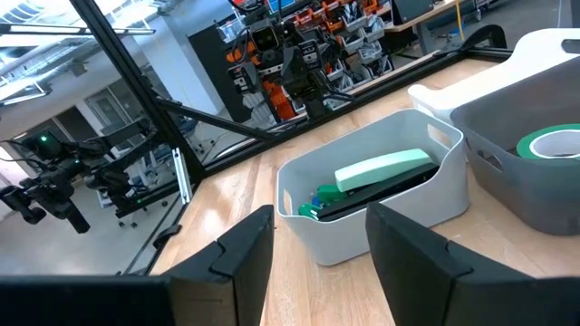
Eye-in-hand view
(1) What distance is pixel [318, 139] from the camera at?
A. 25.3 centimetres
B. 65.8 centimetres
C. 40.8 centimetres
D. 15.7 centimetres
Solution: B.
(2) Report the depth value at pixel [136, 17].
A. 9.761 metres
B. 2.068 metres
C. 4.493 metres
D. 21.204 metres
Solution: C.
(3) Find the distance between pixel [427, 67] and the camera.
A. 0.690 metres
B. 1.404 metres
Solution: A.
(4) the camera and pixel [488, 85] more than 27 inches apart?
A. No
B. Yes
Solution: A.
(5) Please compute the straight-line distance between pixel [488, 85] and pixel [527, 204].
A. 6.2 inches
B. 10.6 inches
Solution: B.
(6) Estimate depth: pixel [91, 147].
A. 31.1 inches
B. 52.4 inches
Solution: A.
